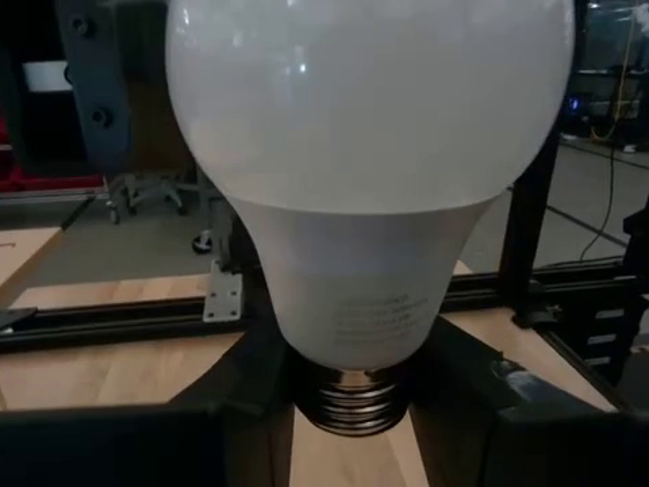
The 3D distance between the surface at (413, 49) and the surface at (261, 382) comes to 2.0 in.
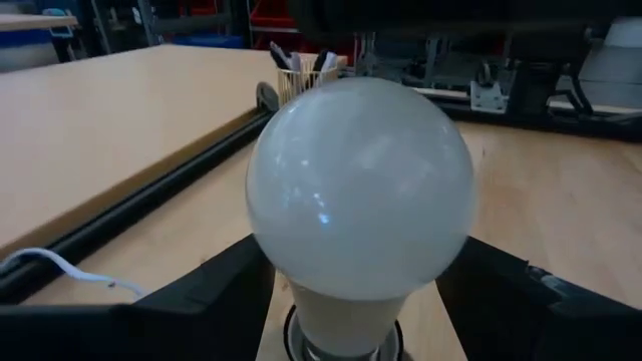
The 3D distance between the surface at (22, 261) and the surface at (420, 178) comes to 11.6 in.
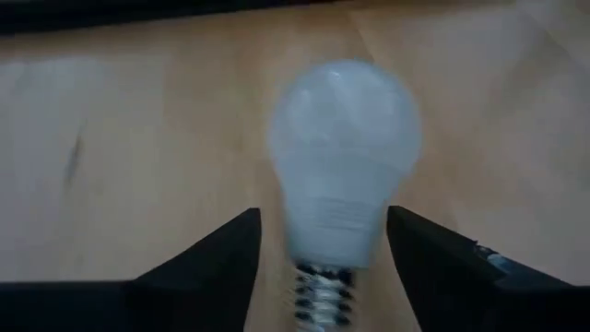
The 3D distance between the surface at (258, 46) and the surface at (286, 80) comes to 1.4 in.
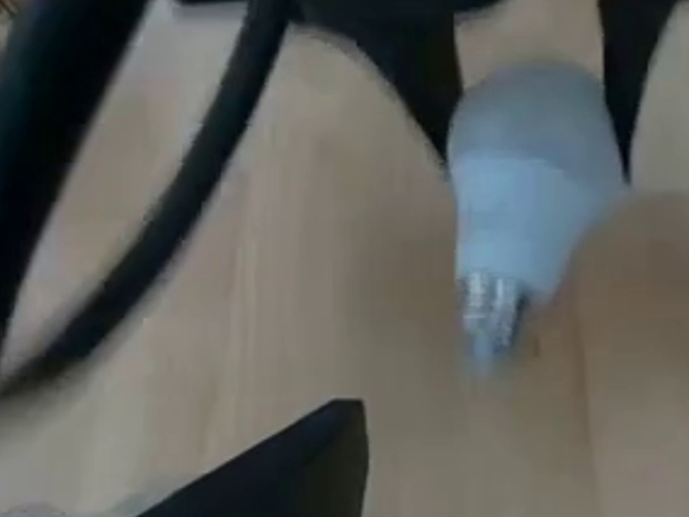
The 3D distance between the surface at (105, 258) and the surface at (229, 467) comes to 10.7 in.
